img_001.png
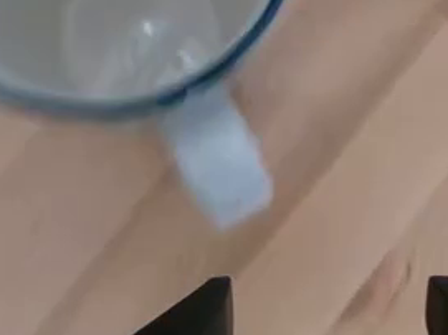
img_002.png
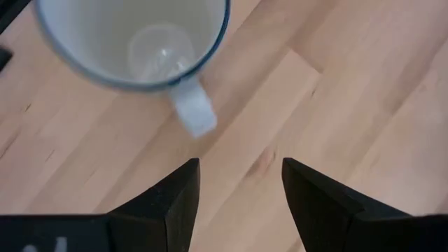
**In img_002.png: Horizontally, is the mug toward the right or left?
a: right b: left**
b

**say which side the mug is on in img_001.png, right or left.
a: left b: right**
a

